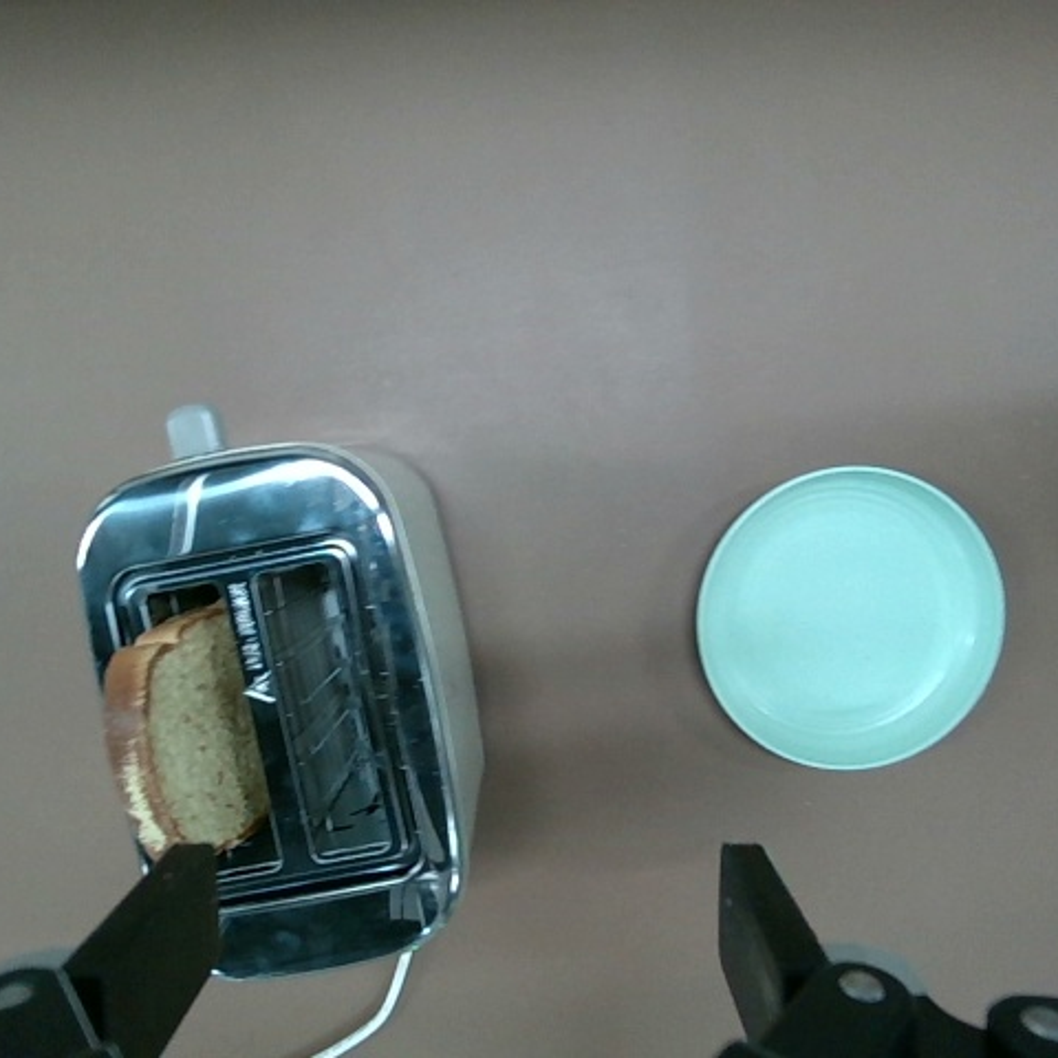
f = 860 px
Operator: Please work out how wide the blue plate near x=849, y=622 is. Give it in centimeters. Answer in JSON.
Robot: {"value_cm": 19.9}
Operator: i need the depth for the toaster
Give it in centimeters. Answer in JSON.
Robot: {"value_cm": 38.5}
